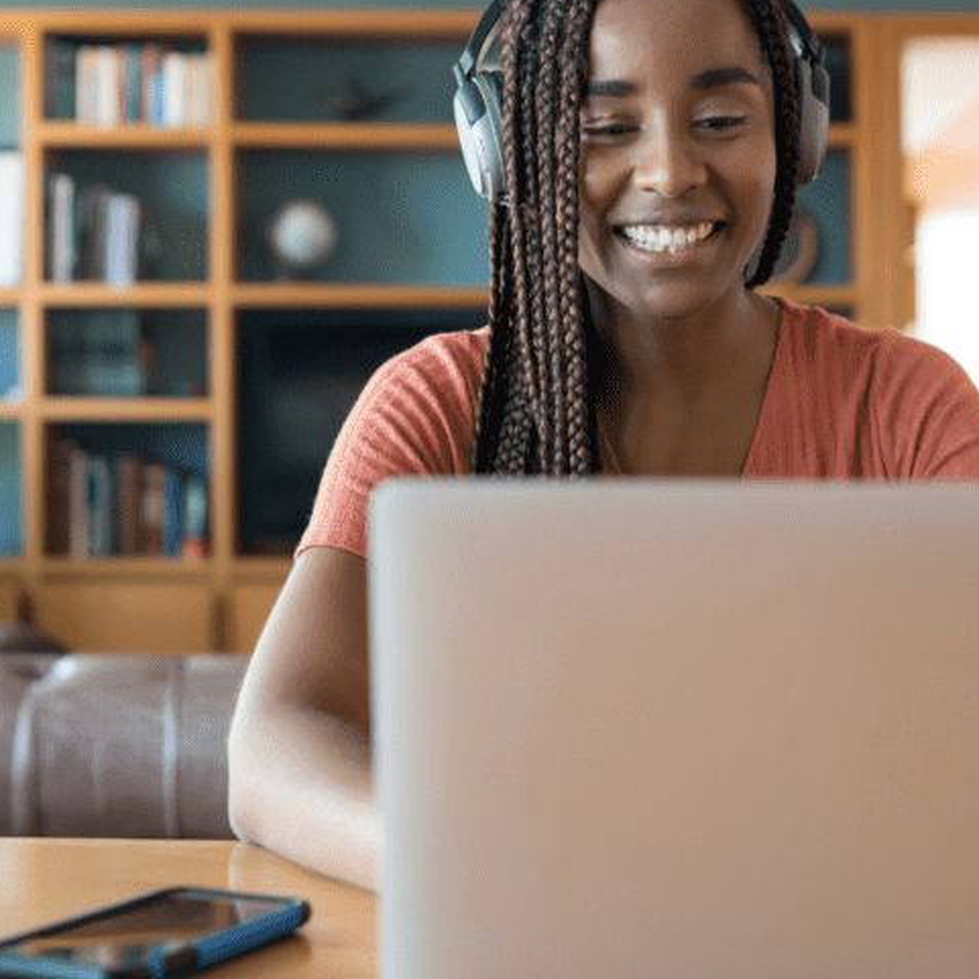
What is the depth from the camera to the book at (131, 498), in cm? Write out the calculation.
Edges: (129, 454), (129, 555)
True size parallel to the image plane ≈ 29.6 cm
Apparent size = 555 - 454 = 101 px
Focal length ≈ 1560 px
Depth = focal length · true size / apparent size = 1560 · 29.6 / 101 = 457.2 cm
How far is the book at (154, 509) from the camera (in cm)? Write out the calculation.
Edges: (160, 463), (156, 555)
True size parallel to the image plane ≈ 27.0 cm
Apparent size = √((160 - 156)² + (555 - 463)²) = 92 px
Depth = focal length · true size / apparent size = 1560 · 27.0 / 92 = 457.8 cm
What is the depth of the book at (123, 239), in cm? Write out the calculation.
Edges: (120, 193), (120, 285)
True size parallel to the image plane ≈ 27.0 cm
Apparent size = 285 - 193 = 92 px
Depth = focal length · true size / apparent size = 1560 · 27.0 / 92 = 457.8 cm
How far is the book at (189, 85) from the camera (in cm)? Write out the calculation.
Edges: (187, 53), (187, 126)
True size parallel to the image plane ≈ 21.0 cm
Apparent size = 126 - 53 = 73 px
Depth = focal length · true size / apparent size = 1560 · 21.0 / 73 = 448.8 cm
